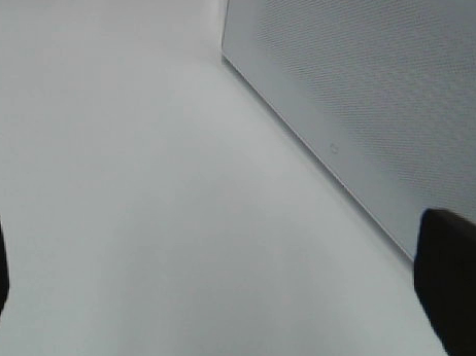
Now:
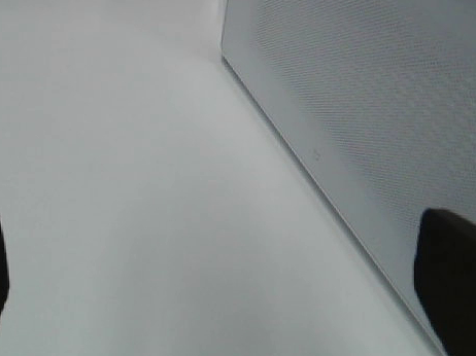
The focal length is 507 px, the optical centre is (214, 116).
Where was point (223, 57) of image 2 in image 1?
[224, 57]
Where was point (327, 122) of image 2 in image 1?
[338, 116]
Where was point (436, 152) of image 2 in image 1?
[454, 141]
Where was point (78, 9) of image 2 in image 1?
[81, 8]
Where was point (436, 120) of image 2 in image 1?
[455, 109]
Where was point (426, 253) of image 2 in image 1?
on the gripper
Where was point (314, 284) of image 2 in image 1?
[329, 279]
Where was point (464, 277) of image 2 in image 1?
on the gripper
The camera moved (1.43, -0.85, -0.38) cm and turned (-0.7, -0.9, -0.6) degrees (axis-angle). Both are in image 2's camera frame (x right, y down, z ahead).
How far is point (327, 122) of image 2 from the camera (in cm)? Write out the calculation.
Same point in image 1: (338, 116)
Lens distortion: small
With the camera's turn undone = (338, 116) rotated by (0.7, 0.9, 0.6) degrees = (347, 111)
Shift in x = 347 - 327 = 20 px
Pixels from centre = 347 - 214 = 133 px
Depth = (focal length * move right - pixels from centre * move ahead) / shift = (507 * 1.43 - 133 * (-0.38)) / 20 = (725.01 - (-50.54)) / 20 = 775.55 / 20 = 38.8 cm
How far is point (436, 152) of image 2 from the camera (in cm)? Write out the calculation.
Same point in image 1: (454, 141)
Lens distortion: small
With the camera's turn undone = (454, 141) rotated by (0.7, 0.9, 0.6) degrees = (463, 138)
Shift in x = 463 - 436 = 27 px
Pixels from centre = 463 - 214 = 249 px
Depth = (focal length * move right - pixels from centre * move ahead) / shift = (507 * 1.43 - 249 * (-0.38)) / 27 = (725.01 - (-94.62)) / 27 = 819.63 / 27 = 30.4 cm
